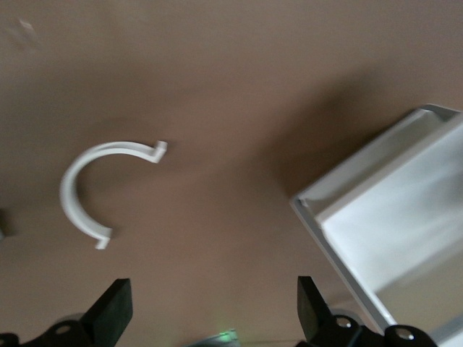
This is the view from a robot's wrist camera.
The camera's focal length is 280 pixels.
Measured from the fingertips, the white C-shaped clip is 33 centimetres away.
